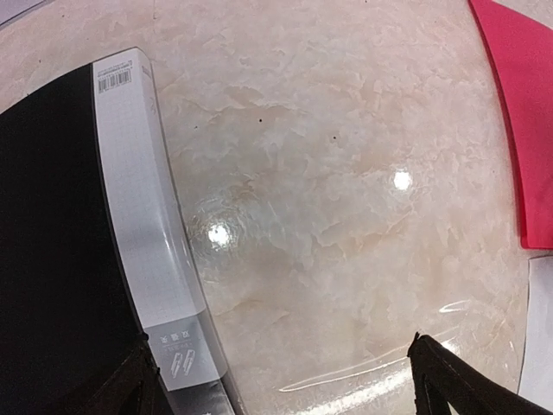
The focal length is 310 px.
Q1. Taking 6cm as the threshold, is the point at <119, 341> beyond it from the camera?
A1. yes

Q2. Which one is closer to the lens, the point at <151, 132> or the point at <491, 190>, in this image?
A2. the point at <151, 132>

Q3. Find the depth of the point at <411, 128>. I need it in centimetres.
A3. about 22.2cm

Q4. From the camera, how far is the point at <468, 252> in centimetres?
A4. about 21.0cm

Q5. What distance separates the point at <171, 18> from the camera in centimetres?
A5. about 22.0cm

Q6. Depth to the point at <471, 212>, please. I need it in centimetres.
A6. about 21.6cm

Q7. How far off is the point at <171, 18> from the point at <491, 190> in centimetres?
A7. about 31.7cm

